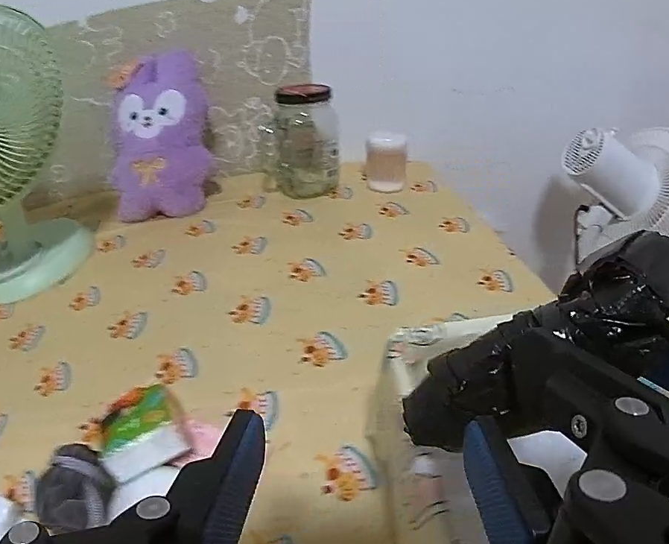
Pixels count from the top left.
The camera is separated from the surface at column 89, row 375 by 13.3 inches.
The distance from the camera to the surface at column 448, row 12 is 23.7 inches.
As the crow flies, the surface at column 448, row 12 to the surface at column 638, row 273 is 25.3 inches.
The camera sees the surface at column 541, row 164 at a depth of 30.6 inches.
